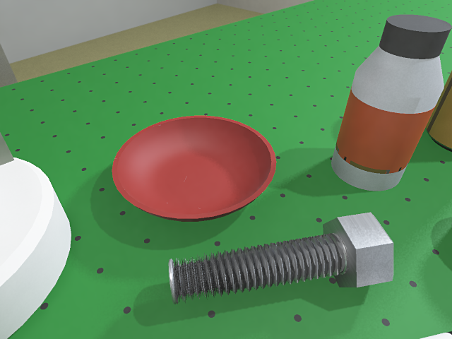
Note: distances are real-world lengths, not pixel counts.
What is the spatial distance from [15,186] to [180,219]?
8.4 cm

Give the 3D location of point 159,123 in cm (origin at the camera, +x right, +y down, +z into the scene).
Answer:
(-4.7, -3.3, 22.9)

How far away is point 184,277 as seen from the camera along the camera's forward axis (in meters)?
0.138

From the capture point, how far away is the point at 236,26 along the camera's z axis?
472mm

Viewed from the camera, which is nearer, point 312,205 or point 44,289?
point 44,289

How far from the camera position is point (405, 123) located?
17.4cm

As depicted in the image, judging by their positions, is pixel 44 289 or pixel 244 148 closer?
pixel 44 289

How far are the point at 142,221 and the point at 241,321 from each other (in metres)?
0.081

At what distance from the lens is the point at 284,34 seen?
1.452ft

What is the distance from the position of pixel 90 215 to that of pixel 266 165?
0.366ft

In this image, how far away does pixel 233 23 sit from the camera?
0.483m

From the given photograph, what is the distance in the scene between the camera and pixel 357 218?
0.149m

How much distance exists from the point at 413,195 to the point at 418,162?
3.8 centimetres

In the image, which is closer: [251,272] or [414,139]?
[251,272]

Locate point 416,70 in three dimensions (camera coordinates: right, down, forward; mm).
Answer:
(96, -50, 161)

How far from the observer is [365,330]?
0.141 metres

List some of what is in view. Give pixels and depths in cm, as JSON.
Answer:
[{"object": "bottle", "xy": [390, 102], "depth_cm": 16.9}]

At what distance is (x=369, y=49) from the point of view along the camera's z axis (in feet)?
1.309
